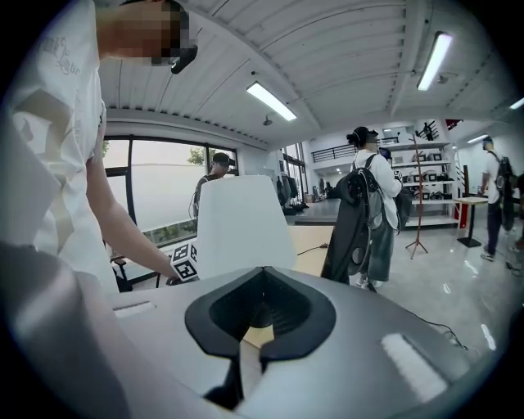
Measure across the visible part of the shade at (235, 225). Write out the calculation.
True size: about 15.7 cm
Edges: (197, 230), (285, 219)
Size in the image = sqrt((285 - 197)^2 + (230 - 219)^2) = 89 px
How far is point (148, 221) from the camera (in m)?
1.836
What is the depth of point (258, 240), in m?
0.186
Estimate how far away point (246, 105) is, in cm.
204.7
